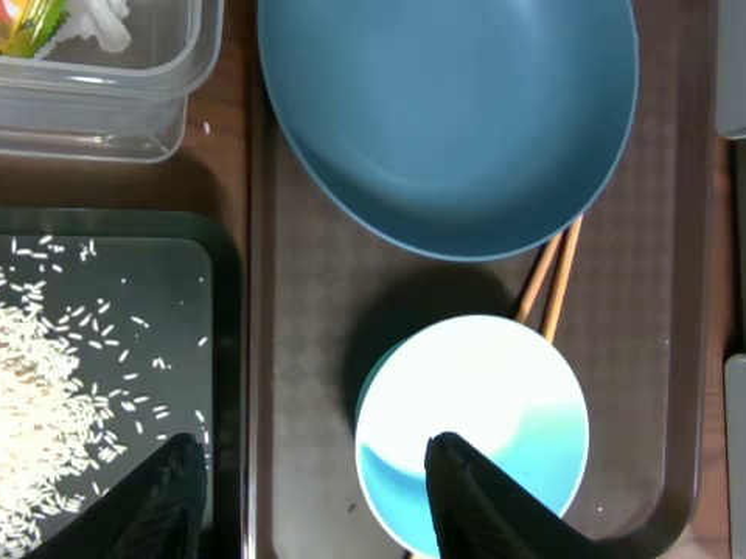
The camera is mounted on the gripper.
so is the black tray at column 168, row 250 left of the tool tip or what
Yes.
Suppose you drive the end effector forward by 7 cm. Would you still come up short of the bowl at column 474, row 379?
Yes.
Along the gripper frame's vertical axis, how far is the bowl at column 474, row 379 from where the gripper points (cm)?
Down by 10.3 cm.
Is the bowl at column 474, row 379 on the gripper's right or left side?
Right.
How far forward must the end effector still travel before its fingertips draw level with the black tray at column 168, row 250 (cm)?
About 15.7 cm.
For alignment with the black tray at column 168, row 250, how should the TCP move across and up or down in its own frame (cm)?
Left by 7.0 cm, then down by 2.3 cm.
